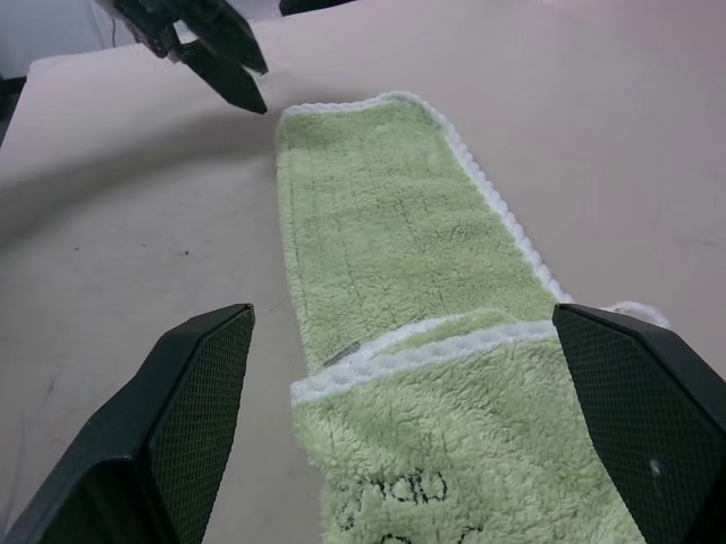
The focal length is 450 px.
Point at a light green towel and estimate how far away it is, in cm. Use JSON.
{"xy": [439, 424], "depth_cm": 13.5}
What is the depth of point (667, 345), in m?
0.072
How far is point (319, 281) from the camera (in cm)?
21.7
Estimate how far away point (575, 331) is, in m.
0.094
